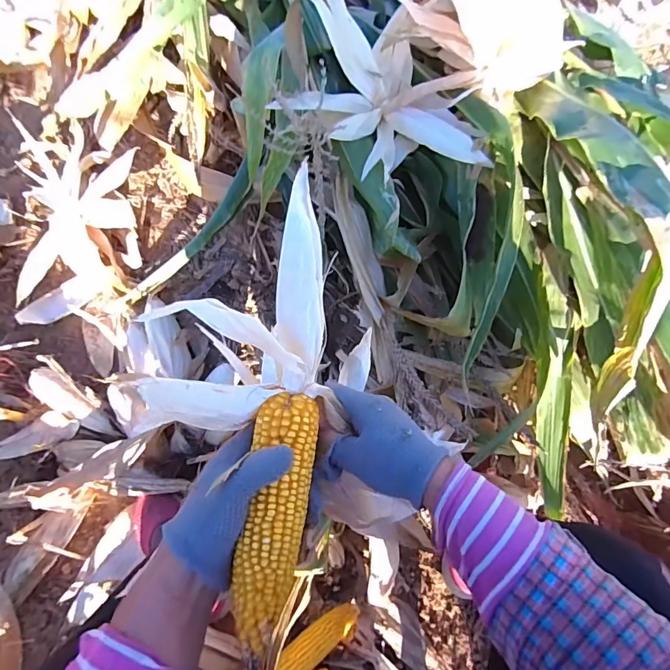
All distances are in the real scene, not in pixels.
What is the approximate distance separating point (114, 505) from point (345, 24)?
891 millimetres

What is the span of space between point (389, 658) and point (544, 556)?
0.545 metres

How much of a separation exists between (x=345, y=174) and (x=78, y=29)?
3.447 ft

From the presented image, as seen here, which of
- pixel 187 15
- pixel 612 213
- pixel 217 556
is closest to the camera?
pixel 217 556

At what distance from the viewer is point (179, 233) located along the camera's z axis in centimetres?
99.5

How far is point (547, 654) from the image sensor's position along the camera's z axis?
28.6cm

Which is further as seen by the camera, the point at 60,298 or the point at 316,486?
the point at 60,298

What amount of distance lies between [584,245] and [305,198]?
0.569m

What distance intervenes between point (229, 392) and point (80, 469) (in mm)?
581

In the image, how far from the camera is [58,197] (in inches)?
35.16

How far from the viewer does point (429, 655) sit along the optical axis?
0.690 m

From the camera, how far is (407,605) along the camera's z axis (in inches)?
27.96

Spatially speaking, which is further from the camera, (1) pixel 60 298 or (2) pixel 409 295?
(1) pixel 60 298

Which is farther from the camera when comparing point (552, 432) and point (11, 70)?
point (11, 70)

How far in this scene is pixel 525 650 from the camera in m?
0.299

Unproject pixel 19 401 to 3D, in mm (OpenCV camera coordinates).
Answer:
(-621, 132, 859)

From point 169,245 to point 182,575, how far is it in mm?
826

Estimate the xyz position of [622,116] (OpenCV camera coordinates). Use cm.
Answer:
(52.7, -40.0, 79.5)

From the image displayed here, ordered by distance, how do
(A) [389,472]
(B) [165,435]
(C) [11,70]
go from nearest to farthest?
(A) [389,472] → (B) [165,435] → (C) [11,70]

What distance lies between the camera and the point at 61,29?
47.81 inches

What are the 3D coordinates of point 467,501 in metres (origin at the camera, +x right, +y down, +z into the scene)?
(0.102, 0.128, 0.327)

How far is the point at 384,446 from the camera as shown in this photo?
0.344 metres

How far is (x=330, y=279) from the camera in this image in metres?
0.923
